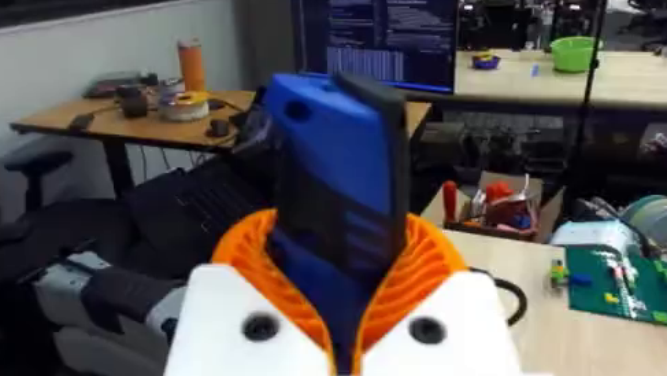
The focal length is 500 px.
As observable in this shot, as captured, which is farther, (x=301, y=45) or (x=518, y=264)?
(x=301, y=45)

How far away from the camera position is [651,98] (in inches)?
73.66

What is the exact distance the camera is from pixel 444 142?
2763 mm

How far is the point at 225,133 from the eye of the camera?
5.683 ft

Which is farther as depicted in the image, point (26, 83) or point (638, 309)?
point (26, 83)

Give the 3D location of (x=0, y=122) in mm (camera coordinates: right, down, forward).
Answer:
(-1380, -271, 2057)

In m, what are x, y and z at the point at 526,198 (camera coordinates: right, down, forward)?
(0.434, 0.023, 1.132)

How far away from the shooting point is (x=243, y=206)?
105.4 centimetres

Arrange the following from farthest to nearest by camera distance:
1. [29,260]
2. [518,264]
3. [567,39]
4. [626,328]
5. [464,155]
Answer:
[464,155], [567,39], [29,260], [518,264], [626,328]

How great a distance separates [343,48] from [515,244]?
0.969 meters

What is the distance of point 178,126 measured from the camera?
6.054 feet

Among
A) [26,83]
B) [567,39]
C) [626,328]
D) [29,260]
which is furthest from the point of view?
[567,39]

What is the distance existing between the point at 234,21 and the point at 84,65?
1272mm

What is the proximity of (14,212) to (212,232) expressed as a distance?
165.9 centimetres

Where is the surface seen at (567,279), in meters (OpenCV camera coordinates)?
(0.355, 0.138, 0.764)

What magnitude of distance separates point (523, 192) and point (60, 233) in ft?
4.929

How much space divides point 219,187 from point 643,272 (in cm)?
83.2

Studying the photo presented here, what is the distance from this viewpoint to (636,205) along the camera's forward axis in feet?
3.431

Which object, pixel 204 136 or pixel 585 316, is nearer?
pixel 585 316

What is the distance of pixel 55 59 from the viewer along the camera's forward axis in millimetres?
2253

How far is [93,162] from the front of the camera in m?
2.541

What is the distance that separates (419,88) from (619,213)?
2.147ft

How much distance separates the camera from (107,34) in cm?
249.5
